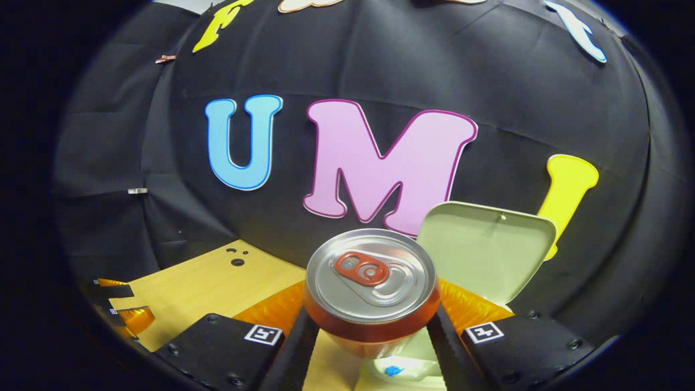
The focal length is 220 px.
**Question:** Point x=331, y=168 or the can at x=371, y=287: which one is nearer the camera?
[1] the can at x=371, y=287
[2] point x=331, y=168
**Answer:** 1

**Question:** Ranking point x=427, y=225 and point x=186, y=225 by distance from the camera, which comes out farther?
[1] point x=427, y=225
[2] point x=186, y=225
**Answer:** 2

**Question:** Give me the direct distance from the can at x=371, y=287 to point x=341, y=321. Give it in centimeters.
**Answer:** 2 cm

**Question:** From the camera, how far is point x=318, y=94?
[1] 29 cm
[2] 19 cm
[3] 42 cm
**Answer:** 3

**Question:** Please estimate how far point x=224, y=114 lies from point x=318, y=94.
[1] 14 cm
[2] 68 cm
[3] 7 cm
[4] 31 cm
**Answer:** 4

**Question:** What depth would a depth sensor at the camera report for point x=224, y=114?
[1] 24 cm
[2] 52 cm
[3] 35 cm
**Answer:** 2

